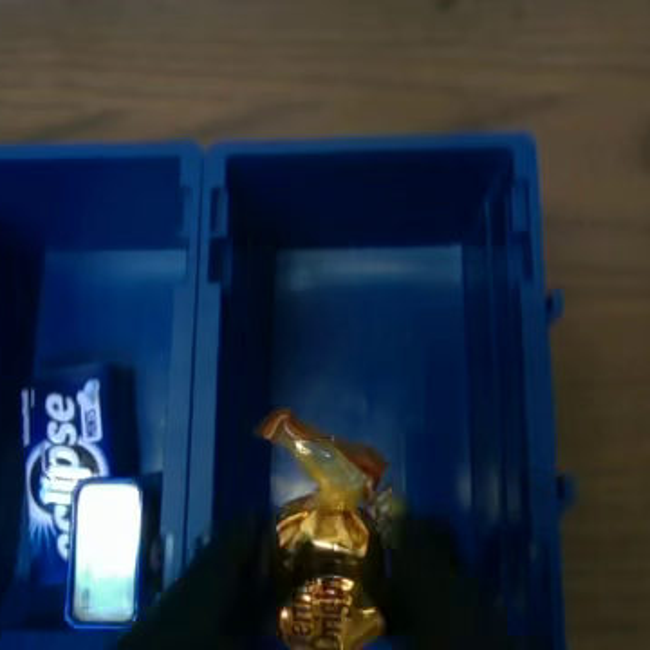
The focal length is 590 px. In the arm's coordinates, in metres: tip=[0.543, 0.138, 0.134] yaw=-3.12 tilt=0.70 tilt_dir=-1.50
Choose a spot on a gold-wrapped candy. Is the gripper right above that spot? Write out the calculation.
Gold-wrapped candy: pixel (325, 540)
Spot straight below the gripper: (332, 512)
Error right in the image ≈ 0.000 m
Error up in the image ≈ -0.003 m
Image right, in the arm's axes = (cos(yaw), sin(yaw)) = (cos(-3.12), sin(-3.12)) = (-1.000, -0.022)
Image up, in the arm's axes = (-sin(yaw), cos(yaw)) = (0.022, -1.000)
Move = error right × image right + error up × image up = 0.000 × (-1.000, -0.022) + (-0.003) × (0.022, -1.000) = (0.000, 0.003) m
New position = tip + move = (0.543, 0.138) + (0.000, 0.003) = (0.543, 0.141) m
Distance to move = √(0.000² + 0.003²) = 0.003 m
Lined up (within 0.02 m)? 0.003 < 0.02, so yes
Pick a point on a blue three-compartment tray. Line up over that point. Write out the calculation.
Blue three-compartment tray: pixel (533, 271)
Spot straight below the gripper: (332, 512)
Error right in the image ≈ 0.054 m
Error up in the image ≈ 0.062 m
Image right, in the arm's axes = (cos(yaw), sin(yaw)) = (cos(-3.12), sin(-3.12)) = (-1.000, -0.022)
Image up, in the arm's axes = (-sin(yaw), cos(yaw)) = (0.022, -1.000)
Move = error right × image right + error up × image up = 0.054 × (-1.000, -0.022) + 0.062 × (0.022, -1.000) = (-0.053, -0.063) m
New position = tip + move = (0.543, 0.138) + (-0.053, -0.063) = (0.490, 0.075) m
Distance to move = √((-0.053)² + (-0.063)²) = 0.082 m
Already lined up (within 0.02 m)? 0.082 ≥ 0.02, so no
